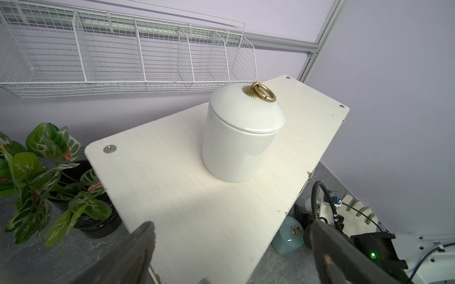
Please report the distance between the lens and the white canister. Give it in meters. Digits only. Answer: 0.131
Please, the length of the white canister? Give it in meters. Digits only. Answer: 0.099
Give me the width of the white canister, please. Give it in meters. Digits only. Answer: 0.062
